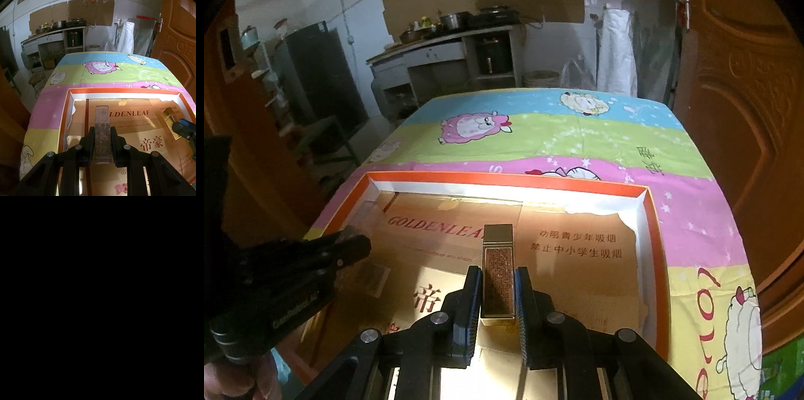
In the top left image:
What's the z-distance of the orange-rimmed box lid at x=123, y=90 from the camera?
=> 18.7cm
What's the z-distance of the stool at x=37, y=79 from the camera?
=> 93.4cm
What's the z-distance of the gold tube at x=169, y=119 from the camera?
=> 12.3cm
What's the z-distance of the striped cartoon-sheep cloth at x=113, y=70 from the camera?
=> 29.3cm
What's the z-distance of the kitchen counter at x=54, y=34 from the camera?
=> 108.5cm
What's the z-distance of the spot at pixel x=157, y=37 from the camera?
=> 70.0cm
